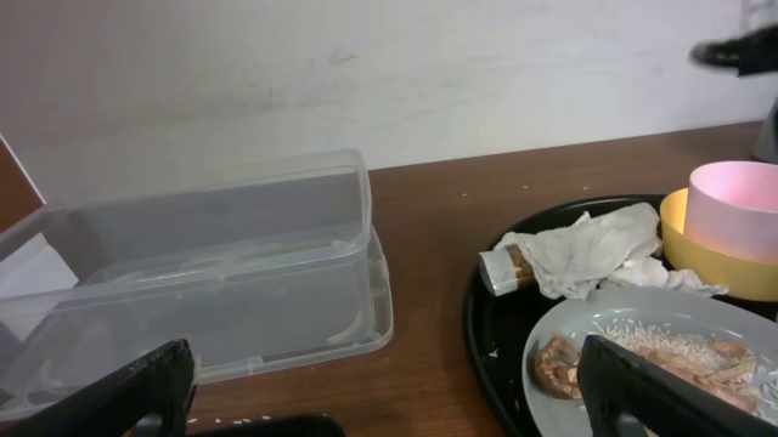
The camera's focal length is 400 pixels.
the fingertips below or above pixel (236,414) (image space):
Above.
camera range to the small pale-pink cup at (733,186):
311 mm.
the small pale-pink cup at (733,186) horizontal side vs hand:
Right.
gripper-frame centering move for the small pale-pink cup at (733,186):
Right 274 mm, then down 40 mm.
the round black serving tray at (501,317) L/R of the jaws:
Right.
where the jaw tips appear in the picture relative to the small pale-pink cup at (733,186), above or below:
Below.
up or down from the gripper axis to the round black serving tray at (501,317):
Down.
